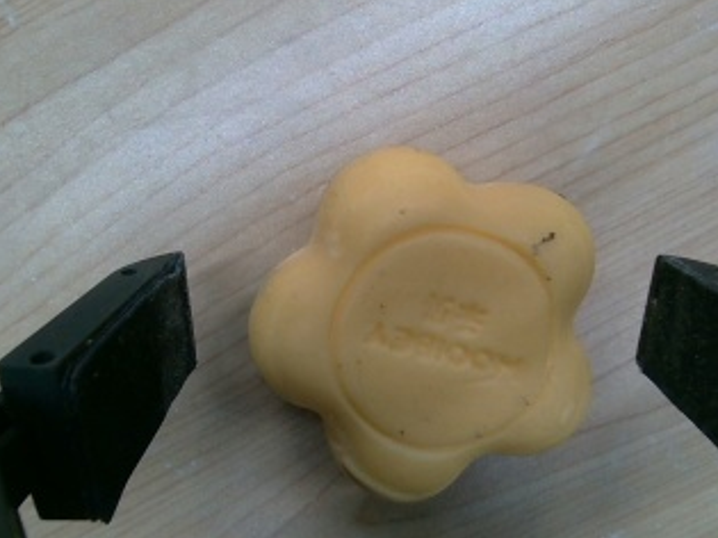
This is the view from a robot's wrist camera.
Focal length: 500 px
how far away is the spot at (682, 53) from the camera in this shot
0.11 m
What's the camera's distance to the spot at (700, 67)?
0.11 m
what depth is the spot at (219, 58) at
0.11 m
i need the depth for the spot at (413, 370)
0.08 m
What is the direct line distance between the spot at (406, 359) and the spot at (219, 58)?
0.08 m
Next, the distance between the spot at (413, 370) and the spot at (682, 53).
0.10 m
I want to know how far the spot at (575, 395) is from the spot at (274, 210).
0.07 m
